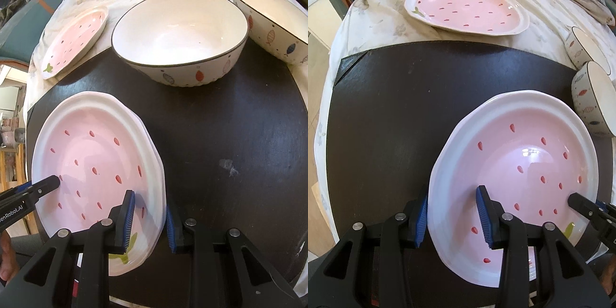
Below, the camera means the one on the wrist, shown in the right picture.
Operator: How far from the camera would you say the dark mat at [386, 113] is in cm? Number only.
Robot: 12.6
Operator: distance camera the pink strawberry plate at [519, 170]
Measure in cm. Number only.
Robot: 12.9
Operator: I need to know: is the point at [524, 229] over 4 centimetres from the camera?
Robot: Yep
Operator: Is the camera more than 8 centimetres away from the point at [499, 112]?
Robot: Yep
Operator: The point at [469, 163] and the point at [453, 54]: which is further from the camera?
Robot: point at [453, 54]
Operator: How far would I have to move to get from the point at [507, 40] to the dark mat at [386, 113] in a straight line in cm? Number only.
Robot: 18.3
Operator: Can you tell how far the point at [443, 204] is from the camera in cm? Number only.
Robot: 9.9
Operator: What is the depth value of the point at [491, 89] in cm? Number only.
Robot: 14.0
